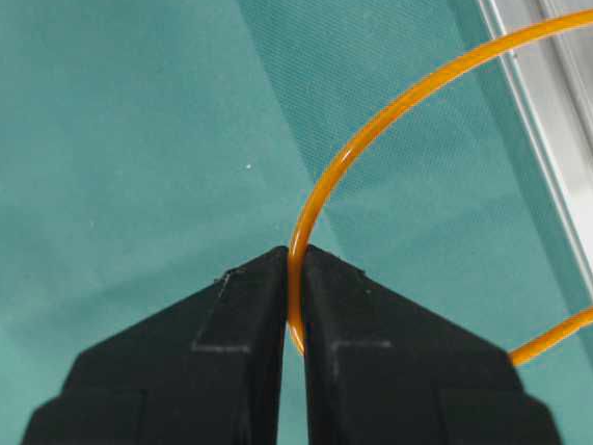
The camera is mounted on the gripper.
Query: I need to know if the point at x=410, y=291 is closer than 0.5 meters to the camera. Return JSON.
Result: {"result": true}
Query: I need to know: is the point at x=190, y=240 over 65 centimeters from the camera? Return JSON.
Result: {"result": false}
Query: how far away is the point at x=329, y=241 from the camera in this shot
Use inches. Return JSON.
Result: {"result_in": 11.3}
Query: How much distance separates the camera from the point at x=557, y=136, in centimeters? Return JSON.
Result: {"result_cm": 23.9}
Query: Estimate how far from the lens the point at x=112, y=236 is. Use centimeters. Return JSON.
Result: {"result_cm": 29.9}
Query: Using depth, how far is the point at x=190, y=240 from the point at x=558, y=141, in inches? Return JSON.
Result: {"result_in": 6.1}
